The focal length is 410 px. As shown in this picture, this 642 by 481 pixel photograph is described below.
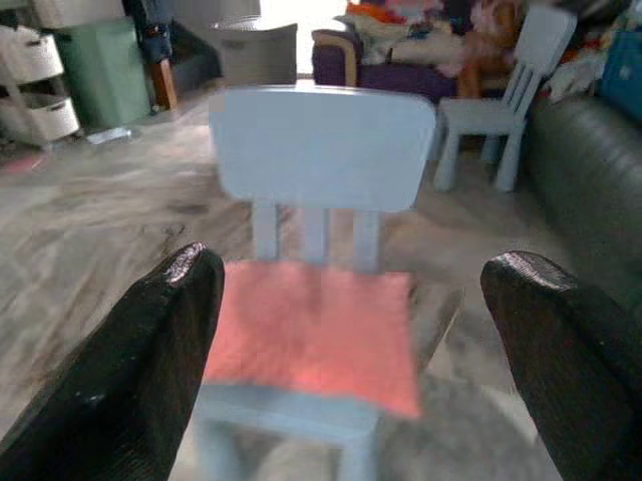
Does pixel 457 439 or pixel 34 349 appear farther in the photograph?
pixel 34 349

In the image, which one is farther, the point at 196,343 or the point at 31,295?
the point at 31,295

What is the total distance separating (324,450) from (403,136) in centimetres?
60.1

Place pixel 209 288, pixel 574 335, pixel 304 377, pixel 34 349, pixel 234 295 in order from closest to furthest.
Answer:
pixel 574 335, pixel 209 288, pixel 304 377, pixel 234 295, pixel 34 349

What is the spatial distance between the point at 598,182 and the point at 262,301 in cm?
83.5

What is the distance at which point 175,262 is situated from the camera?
8.8 cm

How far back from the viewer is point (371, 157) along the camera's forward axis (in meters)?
0.607

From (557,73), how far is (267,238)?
1.145 meters

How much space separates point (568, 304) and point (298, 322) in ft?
1.722

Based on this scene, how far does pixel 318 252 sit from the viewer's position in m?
0.688

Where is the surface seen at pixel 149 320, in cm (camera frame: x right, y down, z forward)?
(-2.8, 1.4, 6.7)

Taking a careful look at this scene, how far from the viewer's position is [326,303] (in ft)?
1.996

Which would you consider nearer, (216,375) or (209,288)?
(209,288)

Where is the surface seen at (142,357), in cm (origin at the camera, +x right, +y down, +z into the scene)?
(-2.7, 1.8, 6.1)

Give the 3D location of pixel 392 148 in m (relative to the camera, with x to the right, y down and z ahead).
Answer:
(0.103, -0.126, 0.594)

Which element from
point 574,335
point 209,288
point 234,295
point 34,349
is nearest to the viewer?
point 574,335

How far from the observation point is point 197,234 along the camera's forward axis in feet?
4.461

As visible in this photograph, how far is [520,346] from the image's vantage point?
8.7 centimetres

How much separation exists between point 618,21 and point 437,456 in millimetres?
1398

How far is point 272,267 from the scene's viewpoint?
0.682 metres

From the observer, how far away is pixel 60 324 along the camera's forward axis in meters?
1.056

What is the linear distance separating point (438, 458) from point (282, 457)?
0.295m

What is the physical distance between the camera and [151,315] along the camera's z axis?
2.67 inches
